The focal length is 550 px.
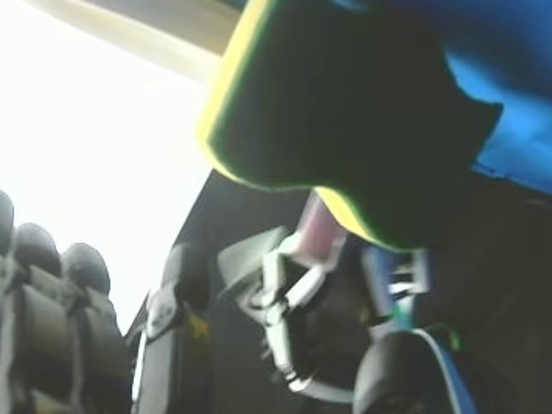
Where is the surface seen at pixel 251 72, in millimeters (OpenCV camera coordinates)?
(-7, -38, 166)

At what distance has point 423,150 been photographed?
0.636ft

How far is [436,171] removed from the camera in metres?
0.199

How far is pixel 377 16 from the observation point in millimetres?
171

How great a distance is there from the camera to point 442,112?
0.192 m

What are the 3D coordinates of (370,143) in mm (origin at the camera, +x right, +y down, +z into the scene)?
(30, -20, 185)

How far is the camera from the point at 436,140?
19.5cm

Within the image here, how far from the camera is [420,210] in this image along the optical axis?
0.202 meters

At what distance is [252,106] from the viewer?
169 millimetres

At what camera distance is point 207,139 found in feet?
0.557

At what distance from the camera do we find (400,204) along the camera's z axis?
7.79 inches
